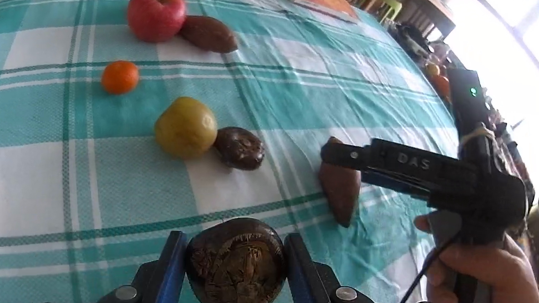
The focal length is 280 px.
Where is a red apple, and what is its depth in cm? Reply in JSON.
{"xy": [157, 8], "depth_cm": 25.0}
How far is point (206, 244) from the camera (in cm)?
10.9
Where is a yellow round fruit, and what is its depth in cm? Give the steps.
Position in the image: (185, 130)
Endpoints: (166, 151), (207, 107)
Size in the image = sqrt((207 - 166)^2 + (151 - 107)^2) = 60 px
Physical size ≈ 4.5 cm
Depth = focal length * physical size / size in the image = 280 * 4.5 / 60 = 21.0 cm
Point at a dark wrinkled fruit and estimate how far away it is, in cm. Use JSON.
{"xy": [235, 261], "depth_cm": 10.4}
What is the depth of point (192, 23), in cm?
29.3
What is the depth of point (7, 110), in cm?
18.9
